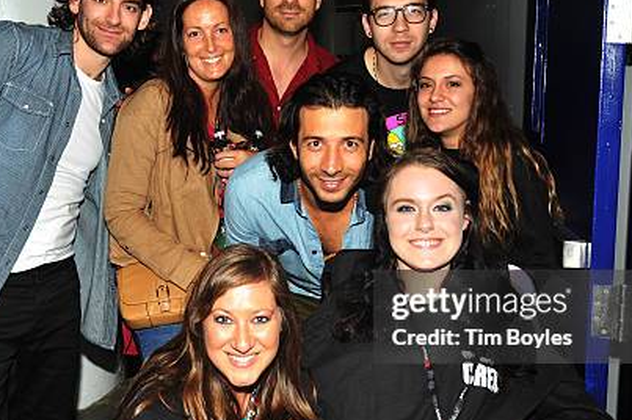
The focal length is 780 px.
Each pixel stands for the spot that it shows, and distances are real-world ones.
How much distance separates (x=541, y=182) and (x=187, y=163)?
1.06 m

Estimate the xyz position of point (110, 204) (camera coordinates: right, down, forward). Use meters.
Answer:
(-0.63, -0.02, 2.37)

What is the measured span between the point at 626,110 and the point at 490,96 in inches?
15.5

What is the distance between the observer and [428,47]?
240 centimetres

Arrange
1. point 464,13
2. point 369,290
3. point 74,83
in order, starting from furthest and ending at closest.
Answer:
point 464,13 > point 74,83 > point 369,290

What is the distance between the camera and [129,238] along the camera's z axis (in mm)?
2348

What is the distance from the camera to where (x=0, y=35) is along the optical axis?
2.14 meters

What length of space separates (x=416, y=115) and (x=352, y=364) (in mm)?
937

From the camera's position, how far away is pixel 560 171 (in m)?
2.43

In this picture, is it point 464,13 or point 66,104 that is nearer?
point 66,104

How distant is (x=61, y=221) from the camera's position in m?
2.34

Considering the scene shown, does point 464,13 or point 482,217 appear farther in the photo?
point 464,13

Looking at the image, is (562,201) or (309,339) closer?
(309,339)

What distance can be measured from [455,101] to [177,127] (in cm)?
83

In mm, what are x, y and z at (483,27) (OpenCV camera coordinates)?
(1071, -1168, 5052)

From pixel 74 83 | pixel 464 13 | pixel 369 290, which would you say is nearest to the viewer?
pixel 369 290

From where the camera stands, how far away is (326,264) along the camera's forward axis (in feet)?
7.10

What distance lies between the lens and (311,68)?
9.68 feet

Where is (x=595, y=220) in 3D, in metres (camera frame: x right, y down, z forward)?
(0.75, 0.03, 2.13)

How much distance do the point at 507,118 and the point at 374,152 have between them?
0.44m

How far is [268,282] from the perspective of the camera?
1.81m

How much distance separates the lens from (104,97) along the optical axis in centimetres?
242

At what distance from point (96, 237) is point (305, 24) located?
1.09m
